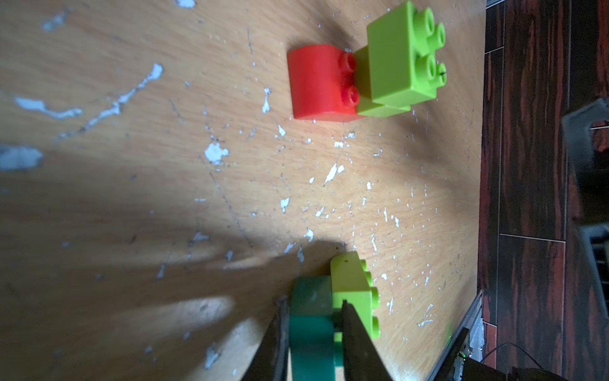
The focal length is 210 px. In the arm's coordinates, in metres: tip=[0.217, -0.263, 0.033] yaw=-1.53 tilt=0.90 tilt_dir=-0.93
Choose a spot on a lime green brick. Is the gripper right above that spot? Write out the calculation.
Lime green brick: pixel (404, 37)
Spot straight below the gripper: (311, 313)
Gap right in the picture ≈ 0.022 m
Gap up in the picture ≈ 0.109 m
Picture right, in the arm's axes = (cos(yaw), sin(yaw)) = (cos(-1.53), sin(-1.53)) = (0.041, -0.999)
Picture up, in the arm's axes = (-sin(yaw), cos(yaw)) = (0.999, 0.041)
Move = gap right × picture right + gap up × picture up = 0.022 × (0.041, -0.999) + 0.109 × (0.999, 0.041) = (0.110, -0.018) m
Target = tip + move = (0.217, -0.263) + (0.110, -0.018) = (0.327, -0.281) m
Length of the move = √(0.110² + (-0.018)²) = 0.111 m
Lined up (within 0.02 m)? 0.111 ≥ 0.02, so no
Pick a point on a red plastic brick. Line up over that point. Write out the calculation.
Red plastic brick: pixel (320, 65)
Spot straight below the gripper: (311, 313)
Gap right in the picture ≈ 0.014 m
Gap up in the picture ≈ 0.111 m
Picture right, in the arm's axes = (cos(yaw), sin(yaw)) = (cos(-1.53), sin(-1.53)) = (0.041, -0.999)
Picture up, in the arm's axes = (-sin(yaw), cos(yaw)) = (0.999, 0.041)
Move = gap right × picture right + gap up × picture up = 0.014 × (0.041, -0.999) + 0.111 × (0.999, 0.041) = (0.111, -0.009) m
Target = tip + move = (0.217, -0.263) + (0.111, -0.009) = (0.328, -0.272) m
Length of the move = √(0.111² + (-0.009)²) = 0.111 m
Lined up before the move (within 0.02 m)? 0.111 ≥ 0.02, so no
